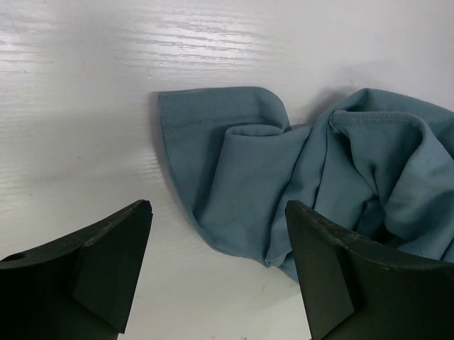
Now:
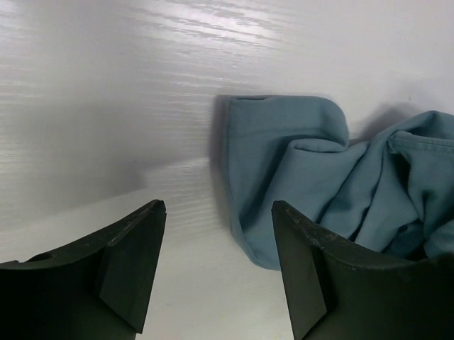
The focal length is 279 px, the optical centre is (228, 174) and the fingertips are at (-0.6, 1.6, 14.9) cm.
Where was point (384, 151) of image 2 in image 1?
[327, 131]
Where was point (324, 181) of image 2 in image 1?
[270, 164]
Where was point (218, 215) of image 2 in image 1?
[171, 205]
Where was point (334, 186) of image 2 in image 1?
[285, 169]
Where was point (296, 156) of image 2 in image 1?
[235, 141]
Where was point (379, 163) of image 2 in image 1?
[323, 143]
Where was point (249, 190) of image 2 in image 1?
[196, 178]
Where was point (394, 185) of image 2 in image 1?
[342, 163]
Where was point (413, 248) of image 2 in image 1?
[378, 224]
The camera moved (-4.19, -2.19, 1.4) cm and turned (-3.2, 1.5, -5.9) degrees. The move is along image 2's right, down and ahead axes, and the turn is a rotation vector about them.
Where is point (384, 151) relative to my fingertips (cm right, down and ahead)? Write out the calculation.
In image 1: (327, 131)
Lens distortion: small
Corrected for the turn = (327, 131) rotated by (3.2, -1.5, 5.9) degrees = (324, 125)
Parallax in x = 324 - 384 = -60 px
Pixels from centre = 324 - 228 = 96 px
Depth = (focal length * move right - pixels from centre * move ahead) / parallax = (279 * (-4.19) - 96 * 1.4) / (-60) = (-1169.01 - 134.4) / (-60) = -1303.41 / (-60) = 21.7 cm
Right of the camera = (x - centre x) * depth / focal length = (384 - 228) * 21.7 / 279 = 12.1 cm
Down from the camera = (y - centre y) * depth / focal length = (151 - 174) * 21.7 / 279 = -1.8 cm
Offset = (right, down, depth) - fingertips = (12.1, -1.8, 21.7) - (-0.6, 1.6, 14.9) = (12.7, -3.4, 6.8) cm
If I closed now, would that point be between the fingertips? no
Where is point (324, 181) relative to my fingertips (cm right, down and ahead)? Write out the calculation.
In image 1: (270, 164)
Lens distortion: small
Corrected for the turn = (270, 164) rotated by (3.2, -1.5, 5.9) degrees = (264, 152)
Parallax in x = 264 - 324 = -60 px
Pixels from centre = 264 - 228 = 36 px
Depth = (focal length * move right - pixels from centre * move ahead) / parallax = (279 * (-4.19) - 36 * 1.4) / (-60) = (-1169.01 - 50.4) / (-60) = -1219.41 / (-60) = 20.3 cm
Right of the camera = (x - centre x) * depth / focal length = (324 - 228) * 20.3 / 279 = 7.0 cm
Down from the camera = (y - centre y) * depth / focal length = (181 - 174) * 20.3 / 279 = 0.5 cm
Offset = (right, down, depth) - fingertips = (7.0, 0.5, 20.3) - (-0.6, 1.6, 14.9) = (7.6, -1.1, 5.4) cm
If I closed now, would that point be between the fingertips? no
